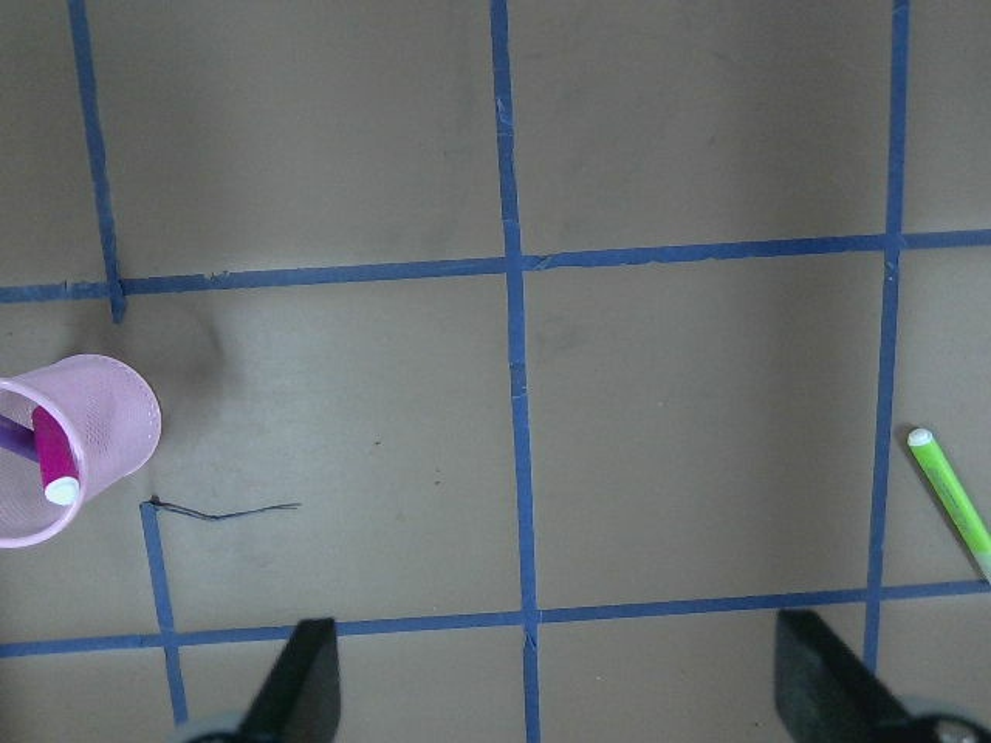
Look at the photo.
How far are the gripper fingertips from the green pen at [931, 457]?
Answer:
Estimated at 0.405 metres.
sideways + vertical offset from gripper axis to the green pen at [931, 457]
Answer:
Move 0.267 metres right and 0.031 metres down.
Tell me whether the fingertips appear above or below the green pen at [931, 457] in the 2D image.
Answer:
The fingertips appear below the green pen at [931, 457] in the 2D image.
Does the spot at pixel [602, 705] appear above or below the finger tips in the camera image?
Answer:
In the camera image, the spot at pixel [602, 705] is below the finger tips.
